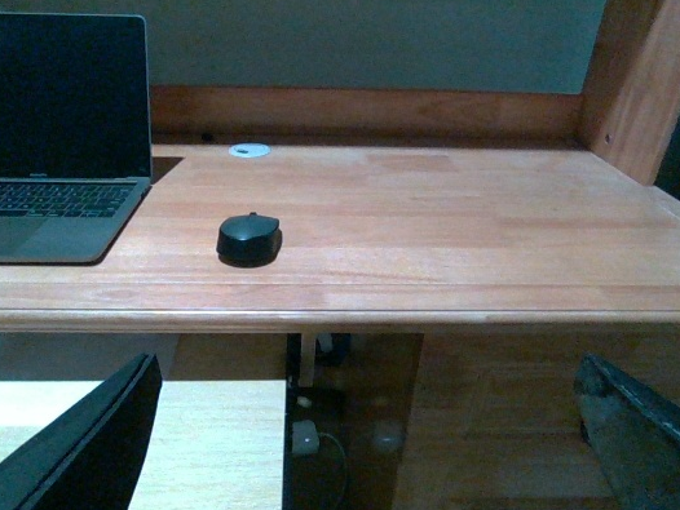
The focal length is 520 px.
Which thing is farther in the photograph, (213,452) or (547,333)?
(547,333)

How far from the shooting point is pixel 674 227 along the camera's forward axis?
605 mm

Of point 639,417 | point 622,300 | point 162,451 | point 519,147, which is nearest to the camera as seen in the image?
point 639,417

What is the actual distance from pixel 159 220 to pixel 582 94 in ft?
2.300

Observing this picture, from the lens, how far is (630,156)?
74.5 cm

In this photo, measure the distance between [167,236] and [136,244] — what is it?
0.108ft

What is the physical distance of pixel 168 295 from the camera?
1.454 feet

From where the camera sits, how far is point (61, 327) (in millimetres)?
420

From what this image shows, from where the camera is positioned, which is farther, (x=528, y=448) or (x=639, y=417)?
(x=528, y=448)

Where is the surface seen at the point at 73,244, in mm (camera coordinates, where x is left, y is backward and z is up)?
(267, -500, 10)

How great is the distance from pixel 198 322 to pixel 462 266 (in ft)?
0.844

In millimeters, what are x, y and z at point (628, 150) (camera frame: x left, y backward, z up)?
(-410, -748, 149)

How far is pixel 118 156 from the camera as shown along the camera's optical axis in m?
0.650

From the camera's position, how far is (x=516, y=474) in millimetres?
579

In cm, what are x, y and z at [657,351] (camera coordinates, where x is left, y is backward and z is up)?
(-29.2, -48.6, -8.9)

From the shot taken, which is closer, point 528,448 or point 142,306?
point 142,306

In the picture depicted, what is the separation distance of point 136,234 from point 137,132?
17.4cm

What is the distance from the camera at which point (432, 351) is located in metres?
0.482

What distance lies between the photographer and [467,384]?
0.503m

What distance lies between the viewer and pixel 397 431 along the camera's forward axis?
21.96 inches

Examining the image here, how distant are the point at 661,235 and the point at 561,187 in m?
0.143

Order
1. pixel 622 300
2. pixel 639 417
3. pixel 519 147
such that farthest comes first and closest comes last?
pixel 519 147 > pixel 622 300 > pixel 639 417

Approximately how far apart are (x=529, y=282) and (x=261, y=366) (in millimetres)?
262
